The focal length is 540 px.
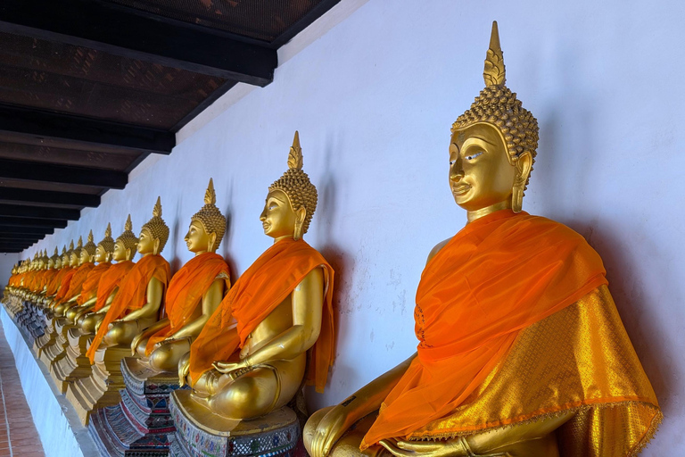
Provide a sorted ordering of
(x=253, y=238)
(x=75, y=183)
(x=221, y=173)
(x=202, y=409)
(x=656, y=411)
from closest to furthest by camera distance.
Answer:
1. (x=656, y=411)
2. (x=202, y=409)
3. (x=253, y=238)
4. (x=221, y=173)
5. (x=75, y=183)

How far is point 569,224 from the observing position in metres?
1.42

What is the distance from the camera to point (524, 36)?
5.37 ft

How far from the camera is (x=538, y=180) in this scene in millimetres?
1541

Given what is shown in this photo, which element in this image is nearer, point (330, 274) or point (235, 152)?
point (330, 274)

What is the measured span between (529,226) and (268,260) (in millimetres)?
1291

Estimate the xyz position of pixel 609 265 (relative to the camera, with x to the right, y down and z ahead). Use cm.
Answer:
(65, 9, 131)

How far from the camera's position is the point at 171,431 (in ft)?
8.72

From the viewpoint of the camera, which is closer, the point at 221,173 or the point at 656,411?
the point at 656,411

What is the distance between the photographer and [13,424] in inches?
188

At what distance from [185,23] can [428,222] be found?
1865 mm

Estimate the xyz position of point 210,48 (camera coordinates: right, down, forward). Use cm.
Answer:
(-72, -98, 291)

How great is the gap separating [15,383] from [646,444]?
296 inches

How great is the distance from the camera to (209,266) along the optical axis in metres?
3.13

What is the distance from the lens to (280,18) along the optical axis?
112 inches

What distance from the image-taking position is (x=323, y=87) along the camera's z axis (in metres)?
2.66

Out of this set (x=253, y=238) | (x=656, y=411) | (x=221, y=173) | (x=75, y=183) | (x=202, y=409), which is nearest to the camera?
(x=656, y=411)

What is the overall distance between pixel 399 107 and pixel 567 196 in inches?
33.5

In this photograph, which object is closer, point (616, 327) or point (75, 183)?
point (616, 327)

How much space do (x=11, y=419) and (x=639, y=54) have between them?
5695 mm

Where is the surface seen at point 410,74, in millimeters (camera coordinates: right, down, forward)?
(263, -592, 2062)

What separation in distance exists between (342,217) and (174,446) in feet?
3.86

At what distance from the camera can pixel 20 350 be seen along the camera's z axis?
778 centimetres
